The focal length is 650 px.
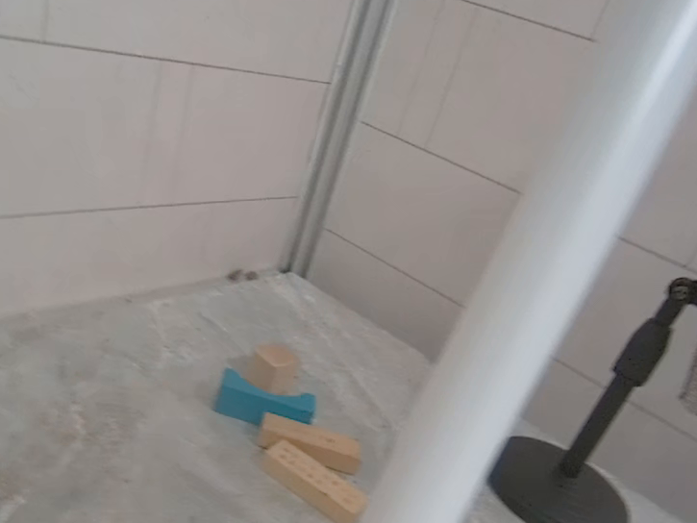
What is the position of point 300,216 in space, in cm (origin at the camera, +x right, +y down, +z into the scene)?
(-6.3, -4.4, 78.1)

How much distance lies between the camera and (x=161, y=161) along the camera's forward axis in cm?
58.1

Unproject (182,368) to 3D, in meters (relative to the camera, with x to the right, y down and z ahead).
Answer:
(-0.133, 0.080, 0.491)

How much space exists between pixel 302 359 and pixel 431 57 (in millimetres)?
338

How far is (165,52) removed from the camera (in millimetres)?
545

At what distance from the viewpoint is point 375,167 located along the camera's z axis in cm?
77.1

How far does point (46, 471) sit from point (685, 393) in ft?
1.37

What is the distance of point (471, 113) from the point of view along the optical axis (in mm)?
710

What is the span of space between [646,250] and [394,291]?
257 mm

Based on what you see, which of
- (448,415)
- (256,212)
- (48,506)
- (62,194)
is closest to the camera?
(448,415)

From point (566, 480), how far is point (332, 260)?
38.5 cm

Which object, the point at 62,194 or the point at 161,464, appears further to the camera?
the point at 62,194

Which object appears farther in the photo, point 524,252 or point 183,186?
point 183,186

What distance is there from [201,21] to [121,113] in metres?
0.10

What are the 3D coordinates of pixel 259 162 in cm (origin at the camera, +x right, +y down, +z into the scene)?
(-9.8, -9.1, 68.8)

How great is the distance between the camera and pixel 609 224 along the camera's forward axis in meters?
0.07

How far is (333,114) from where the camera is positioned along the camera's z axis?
2.467 ft

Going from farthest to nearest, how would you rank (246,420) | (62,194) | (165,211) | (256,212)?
(256,212)
(165,211)
(62,194)
(246,420)

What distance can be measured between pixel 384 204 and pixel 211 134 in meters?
0.23

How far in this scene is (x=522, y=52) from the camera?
68.0 cm

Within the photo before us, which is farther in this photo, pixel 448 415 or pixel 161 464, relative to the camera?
pixel 161 464

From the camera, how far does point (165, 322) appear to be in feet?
1.79

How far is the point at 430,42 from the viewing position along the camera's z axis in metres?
0.73
